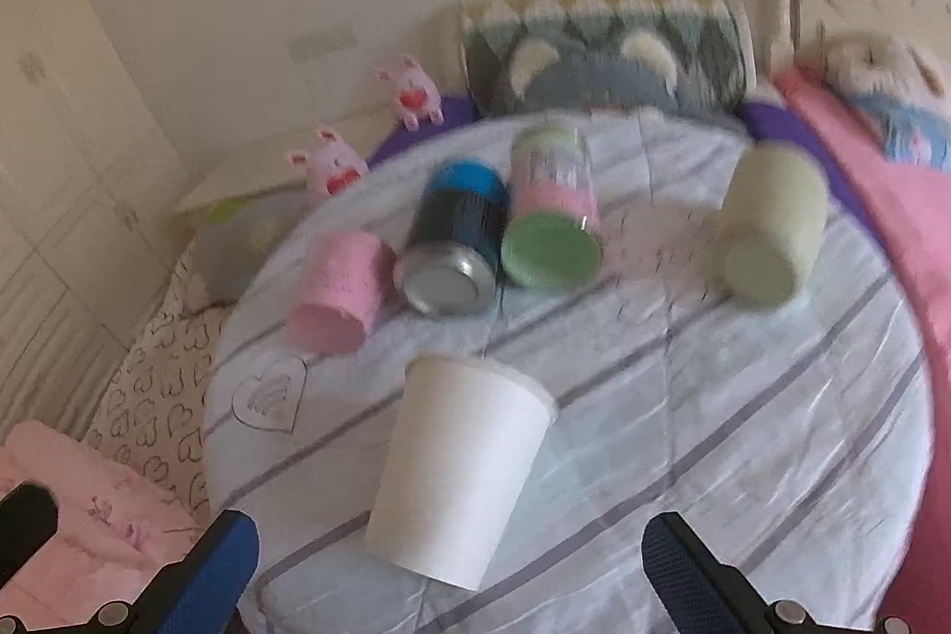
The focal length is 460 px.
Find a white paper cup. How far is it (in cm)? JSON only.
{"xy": [470, 425], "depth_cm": 18.2}
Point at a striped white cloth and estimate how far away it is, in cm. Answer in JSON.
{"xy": [785, 428], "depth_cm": 19.1}
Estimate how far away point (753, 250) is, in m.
0.212
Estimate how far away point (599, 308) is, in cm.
27.3
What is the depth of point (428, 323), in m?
0.303
